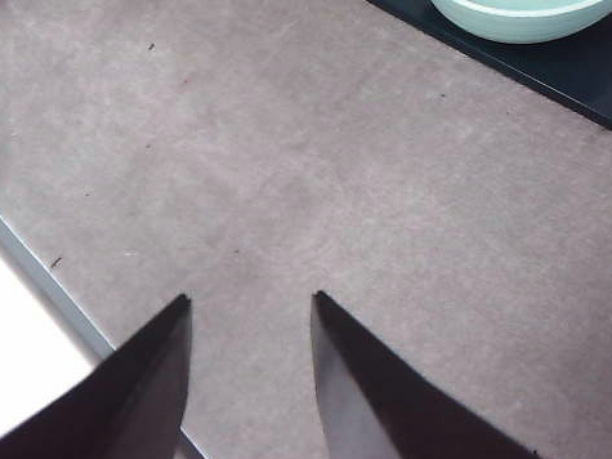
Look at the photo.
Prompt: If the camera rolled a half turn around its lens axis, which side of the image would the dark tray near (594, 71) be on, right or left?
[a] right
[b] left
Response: b

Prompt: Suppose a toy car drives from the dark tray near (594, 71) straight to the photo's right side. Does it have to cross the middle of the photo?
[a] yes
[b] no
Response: b

